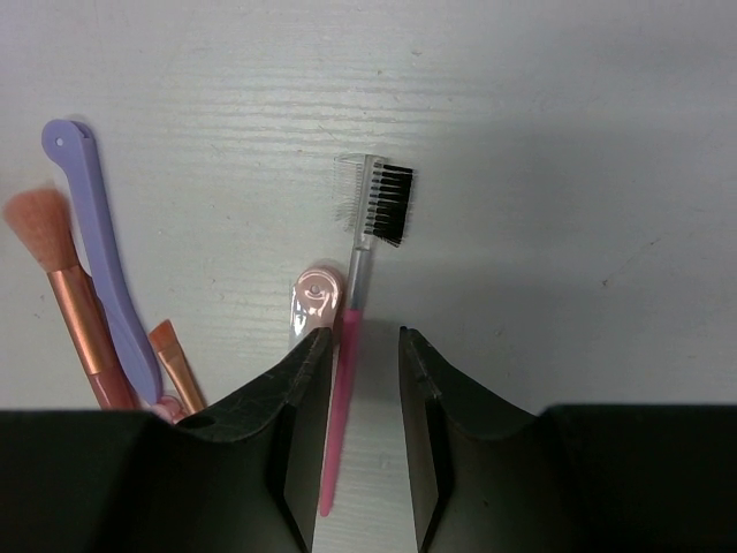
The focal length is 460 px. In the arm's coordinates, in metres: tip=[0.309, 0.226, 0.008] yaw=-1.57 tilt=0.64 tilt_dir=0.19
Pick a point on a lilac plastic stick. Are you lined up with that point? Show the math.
Lilac plastic stick: at (67, 141)
Spot straight below the gripper: (367, 331)
Gap right in the picture ≈ -0.101 m
Gap up in the picture ≈ 0.065 m
Picture right, in the arm's axes = (cos(yaw), sin(yaw)) = (cos(-1.57), sin(-1.57)) = (0.001, -1.000)
Picture up, in the arm's axes = (-sin(yaw), cos(yaw)) = (1.000, 0.001)
Move = gap right × picture right + gap up × picture up = -0.101 × (0.001, -1.000) + 0.065 × (1.000, 0.001) = (0.065, 0.101) m
Target = tip + move = (0.309, 0.226) + (0.065, 0.101) = (0.374, 0.327) m
Length of the move = √(0.065² + 0.101²) = 0.120 m
Lined up (within 0.02 m)? 0.120 ≥ 0.02, so no
